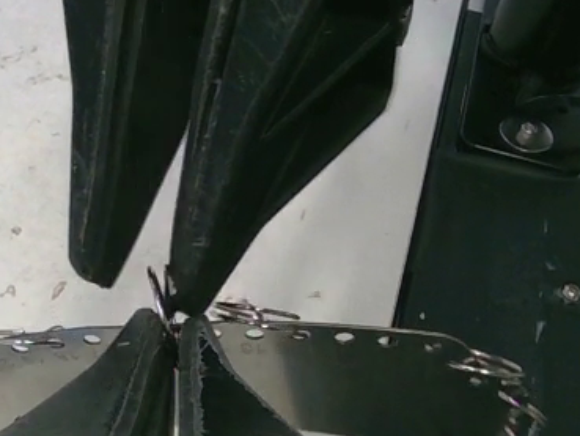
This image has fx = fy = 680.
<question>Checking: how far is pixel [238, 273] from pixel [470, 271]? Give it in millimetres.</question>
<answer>~117 millimetres</answer>
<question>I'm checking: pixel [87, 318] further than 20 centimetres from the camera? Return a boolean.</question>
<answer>True</answer>
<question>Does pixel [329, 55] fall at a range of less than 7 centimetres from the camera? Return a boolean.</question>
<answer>False</answer>
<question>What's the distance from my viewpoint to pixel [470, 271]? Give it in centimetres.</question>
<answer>The depth is 35.6 centimetres.</answer>
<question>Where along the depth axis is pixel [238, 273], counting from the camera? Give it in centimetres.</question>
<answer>33.9 centimetres from the camera.</answer>
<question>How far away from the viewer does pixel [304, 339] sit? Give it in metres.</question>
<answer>Maybe 0.166 metres.</answer>
